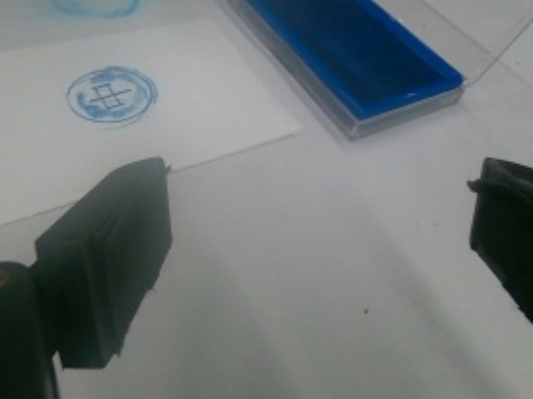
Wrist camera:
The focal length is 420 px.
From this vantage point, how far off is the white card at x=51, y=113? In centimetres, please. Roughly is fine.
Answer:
Looks like 19 centimetres.
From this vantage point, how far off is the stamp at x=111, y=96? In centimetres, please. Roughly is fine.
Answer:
Looks like 21 centimetres.
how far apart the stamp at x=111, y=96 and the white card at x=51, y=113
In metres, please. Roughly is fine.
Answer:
Somewhere around 0.03 metres.
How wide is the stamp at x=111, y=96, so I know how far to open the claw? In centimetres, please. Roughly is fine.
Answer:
roughly 4 centimetres
